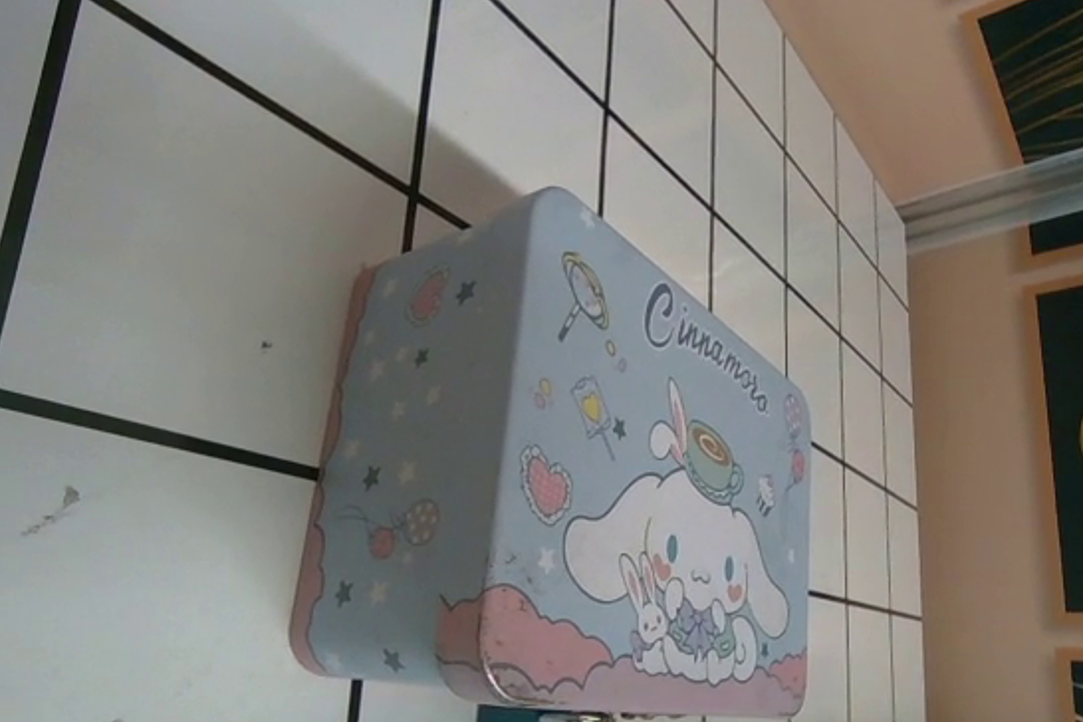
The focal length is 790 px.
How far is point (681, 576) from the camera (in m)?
0.230
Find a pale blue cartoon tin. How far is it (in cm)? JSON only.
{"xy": [562, 492], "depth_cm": 18.9}
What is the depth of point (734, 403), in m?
0.267
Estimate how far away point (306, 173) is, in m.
0.225
